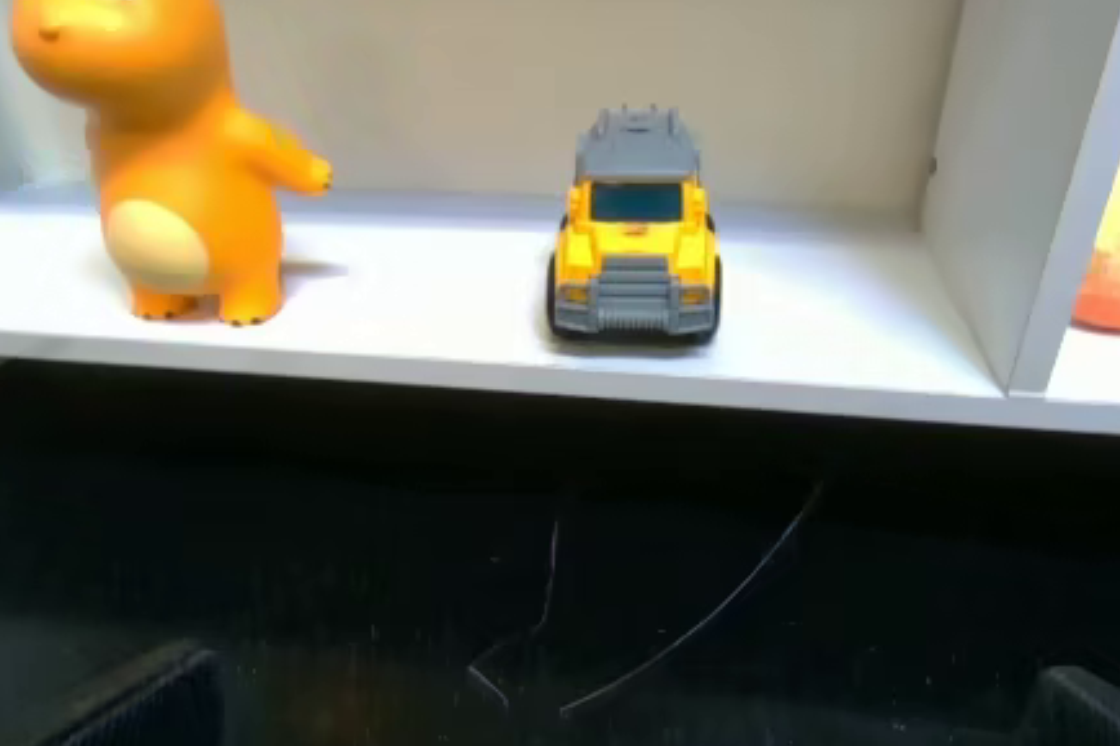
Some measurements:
Q: What's the minimum gripper opening that fits around the yellow truck? Reply in plain English.
A: Around 52 millimetres across.
Q: How far is the white shelf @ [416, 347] away from the yellow truck @ [636, 223]? Reply in plain English.
A: It comes to 93 millimetres.
